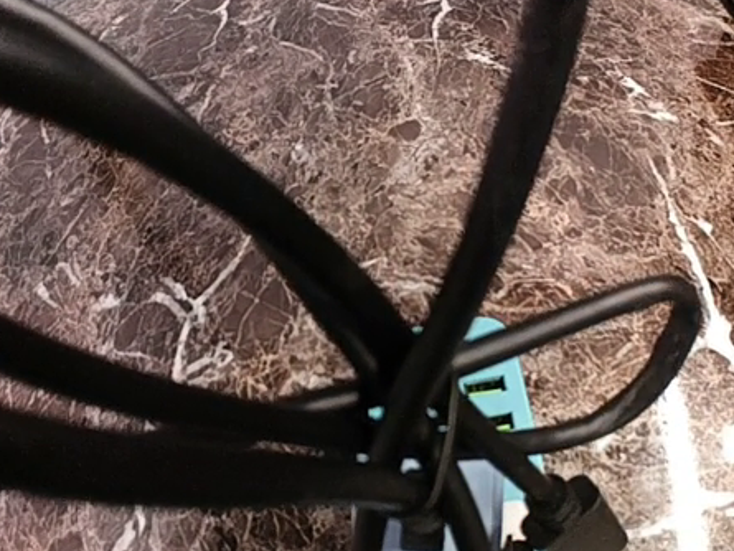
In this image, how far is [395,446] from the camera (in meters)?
0.07

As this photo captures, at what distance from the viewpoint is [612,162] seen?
254mm

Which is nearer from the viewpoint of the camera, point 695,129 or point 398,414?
point 398,414

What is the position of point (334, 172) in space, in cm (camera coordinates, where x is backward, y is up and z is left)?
(-27.2, 5.0, 1.6)

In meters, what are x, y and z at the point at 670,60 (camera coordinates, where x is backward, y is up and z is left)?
(-0.298, 0.134, -0.187)

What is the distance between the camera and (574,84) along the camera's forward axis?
291 mm

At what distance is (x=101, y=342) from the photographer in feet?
0.77

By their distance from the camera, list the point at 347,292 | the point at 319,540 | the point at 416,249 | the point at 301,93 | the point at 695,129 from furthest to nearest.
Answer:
the point at 301,93
the point at 695,129
the point at 416,249
the point at 319,540
the point at 347,292

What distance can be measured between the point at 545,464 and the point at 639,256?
0.10 meters

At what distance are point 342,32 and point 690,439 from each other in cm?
30.9

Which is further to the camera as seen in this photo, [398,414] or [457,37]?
[457,37]

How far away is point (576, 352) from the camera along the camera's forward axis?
20.3cm

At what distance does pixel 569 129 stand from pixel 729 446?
17.2 centimetres

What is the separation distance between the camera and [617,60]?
30.1 centimetres

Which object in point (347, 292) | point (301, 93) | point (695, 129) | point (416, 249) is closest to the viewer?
point (347, 292)

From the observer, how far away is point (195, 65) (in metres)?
0.35

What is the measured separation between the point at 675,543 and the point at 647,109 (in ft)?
0.73

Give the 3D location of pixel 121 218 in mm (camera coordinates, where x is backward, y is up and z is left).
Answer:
(-276, 30, 128)

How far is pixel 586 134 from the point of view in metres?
0.27

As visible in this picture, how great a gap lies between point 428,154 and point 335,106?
65mm

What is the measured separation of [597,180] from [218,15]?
303mm

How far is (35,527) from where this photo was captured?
186 millimetres

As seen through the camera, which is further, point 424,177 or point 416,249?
point 424,177
